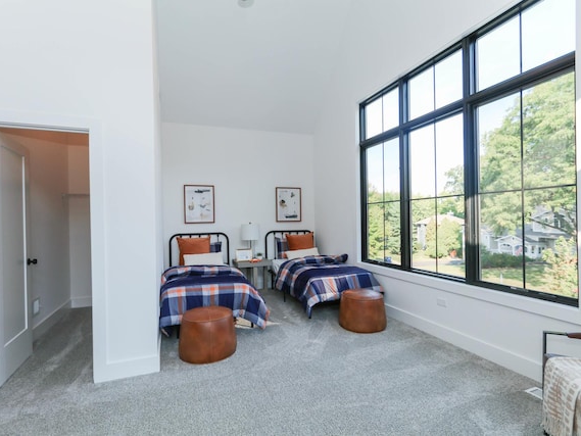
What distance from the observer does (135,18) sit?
242cm

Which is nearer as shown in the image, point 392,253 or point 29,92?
point 29,92

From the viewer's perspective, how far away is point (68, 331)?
3400 mm

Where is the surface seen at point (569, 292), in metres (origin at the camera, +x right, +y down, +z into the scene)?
(1.98, 0.53, 2.20)

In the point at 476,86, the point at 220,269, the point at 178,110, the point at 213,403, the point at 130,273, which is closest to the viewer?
the point at 213,403

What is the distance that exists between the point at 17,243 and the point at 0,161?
2.36 feet

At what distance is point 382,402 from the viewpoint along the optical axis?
80.0 inches

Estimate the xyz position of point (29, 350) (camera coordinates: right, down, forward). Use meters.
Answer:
(-2.35, 1.19, 2.76)

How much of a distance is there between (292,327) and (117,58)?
120 inches

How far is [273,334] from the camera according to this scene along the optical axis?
10.8ft

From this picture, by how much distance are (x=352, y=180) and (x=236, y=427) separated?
3470 mm

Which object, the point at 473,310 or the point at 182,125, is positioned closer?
the point at 473,310

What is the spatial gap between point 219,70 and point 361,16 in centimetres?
214

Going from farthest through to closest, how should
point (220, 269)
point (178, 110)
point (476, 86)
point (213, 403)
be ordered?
point (178, 110) > point (220, 269) > point (476, 86) > point (213, 403)

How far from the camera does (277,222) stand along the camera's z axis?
5.67 meters

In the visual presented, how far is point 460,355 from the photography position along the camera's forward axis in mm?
2702

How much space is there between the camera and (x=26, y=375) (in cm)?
244

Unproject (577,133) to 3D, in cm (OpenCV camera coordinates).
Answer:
(192, -57, 207)

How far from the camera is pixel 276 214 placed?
18.6 ft

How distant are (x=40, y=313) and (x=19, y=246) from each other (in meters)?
1.24

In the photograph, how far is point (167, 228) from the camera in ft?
16.4

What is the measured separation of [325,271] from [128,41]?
3.08m

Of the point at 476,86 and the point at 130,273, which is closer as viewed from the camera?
the point at 130,273
